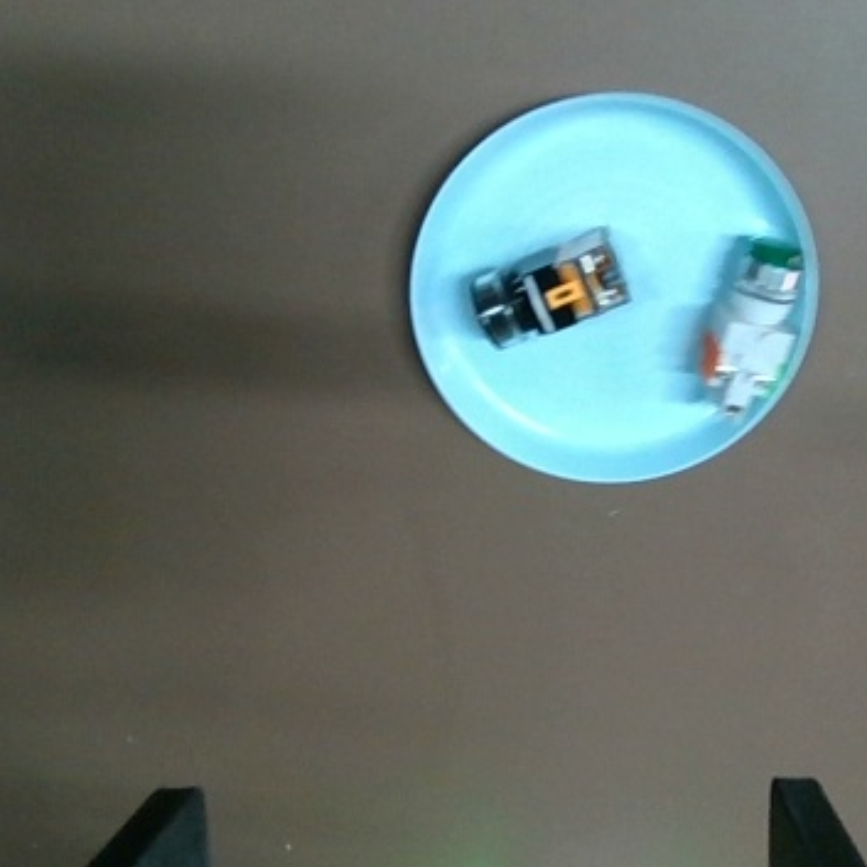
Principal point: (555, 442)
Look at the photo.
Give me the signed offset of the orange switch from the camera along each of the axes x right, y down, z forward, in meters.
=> [0.001, -0.064, 0.419]
